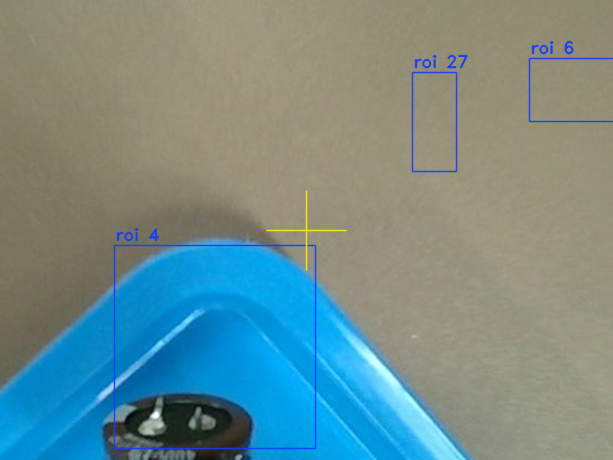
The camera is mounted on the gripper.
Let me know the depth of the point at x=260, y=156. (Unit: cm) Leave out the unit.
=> 21.5
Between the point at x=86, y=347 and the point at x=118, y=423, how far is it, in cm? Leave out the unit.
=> 5.8
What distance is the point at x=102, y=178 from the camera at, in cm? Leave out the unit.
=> 21.2
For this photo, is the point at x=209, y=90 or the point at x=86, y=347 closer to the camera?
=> point at x=86, y=347
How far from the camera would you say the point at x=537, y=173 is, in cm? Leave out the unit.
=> 22.2
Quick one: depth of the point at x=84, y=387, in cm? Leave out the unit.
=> 19.6
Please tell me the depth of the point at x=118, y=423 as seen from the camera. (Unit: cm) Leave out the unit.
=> 13.1
